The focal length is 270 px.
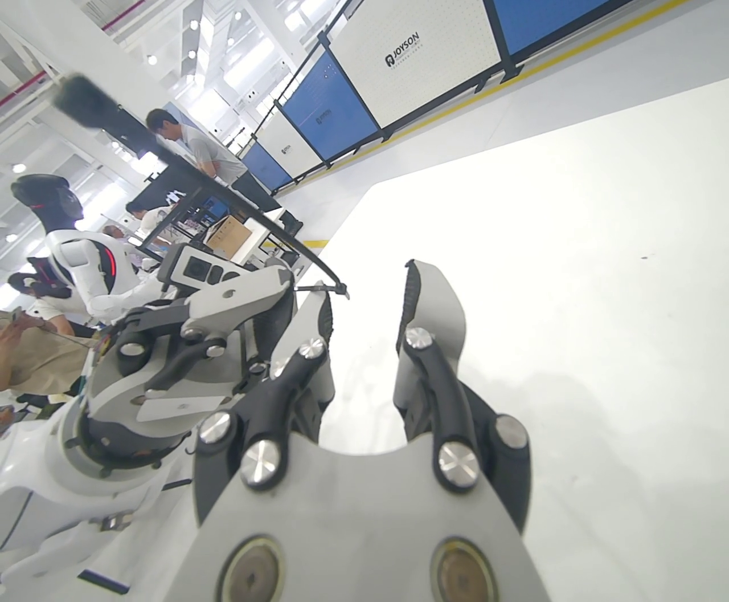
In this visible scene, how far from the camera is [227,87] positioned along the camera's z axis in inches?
170.91

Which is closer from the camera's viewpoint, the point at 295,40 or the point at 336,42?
the point at 336,42

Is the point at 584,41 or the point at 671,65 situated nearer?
the point at 671,65

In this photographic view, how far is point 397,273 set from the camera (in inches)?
15.68

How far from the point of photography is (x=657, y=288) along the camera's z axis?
7.59 inches

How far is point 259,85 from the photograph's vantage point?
168.78 inches

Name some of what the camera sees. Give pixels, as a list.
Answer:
- thin black plastic zip tie (290, 239)

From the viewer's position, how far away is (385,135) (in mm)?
2791

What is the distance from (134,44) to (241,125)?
1620 mm

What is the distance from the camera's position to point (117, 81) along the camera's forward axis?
3.654 m

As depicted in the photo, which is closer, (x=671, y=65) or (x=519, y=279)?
(x=519, y=279)

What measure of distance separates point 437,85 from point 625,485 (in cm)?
278.1

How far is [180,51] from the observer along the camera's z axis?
407.9cm

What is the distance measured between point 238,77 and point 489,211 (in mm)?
5786

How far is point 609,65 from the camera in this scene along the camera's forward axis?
131.8 centimetres

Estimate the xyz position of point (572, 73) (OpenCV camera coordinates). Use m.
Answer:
(1.157, -1.231, 1.470)

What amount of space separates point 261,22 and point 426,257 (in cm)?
537.7

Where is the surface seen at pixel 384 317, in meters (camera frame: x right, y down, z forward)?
(0.022, 0.041, 0.359)
